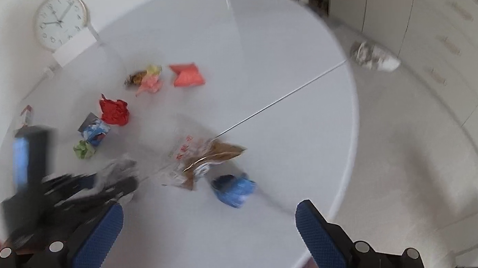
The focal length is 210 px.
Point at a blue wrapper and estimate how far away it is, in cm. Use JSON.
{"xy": [233, 189], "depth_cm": 23.1}
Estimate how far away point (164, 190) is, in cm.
29.0
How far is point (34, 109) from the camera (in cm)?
59.3
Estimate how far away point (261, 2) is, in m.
0.50
